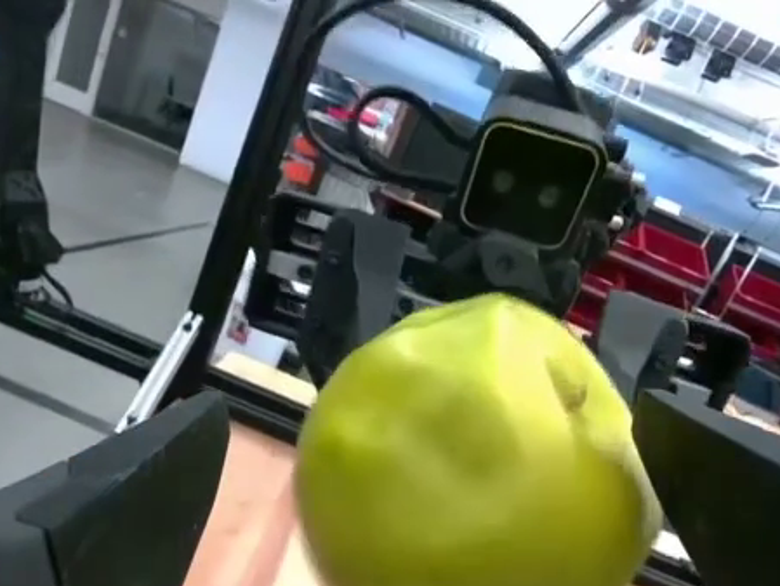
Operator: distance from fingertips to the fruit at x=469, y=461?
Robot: 1.7 centimeters
